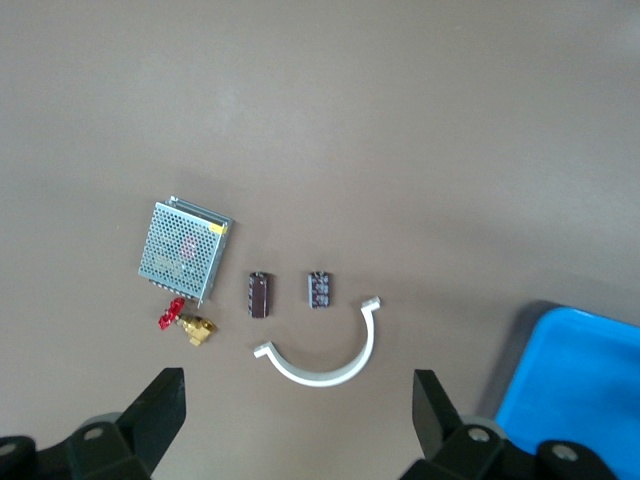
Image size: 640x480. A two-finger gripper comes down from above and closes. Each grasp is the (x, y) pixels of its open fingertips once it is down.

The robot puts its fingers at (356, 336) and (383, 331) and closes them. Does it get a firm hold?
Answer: Yes

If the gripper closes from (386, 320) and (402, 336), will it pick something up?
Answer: No

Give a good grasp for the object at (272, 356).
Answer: [[337, 355], [354, 384]]

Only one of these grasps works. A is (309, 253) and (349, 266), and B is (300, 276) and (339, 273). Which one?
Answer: B

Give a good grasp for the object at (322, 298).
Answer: [[304, 287], [336, 288]]

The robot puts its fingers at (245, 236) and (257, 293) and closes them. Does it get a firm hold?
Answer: No

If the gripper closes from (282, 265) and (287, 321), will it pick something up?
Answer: No

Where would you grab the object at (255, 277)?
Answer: [[245, 292], [276, 294]]

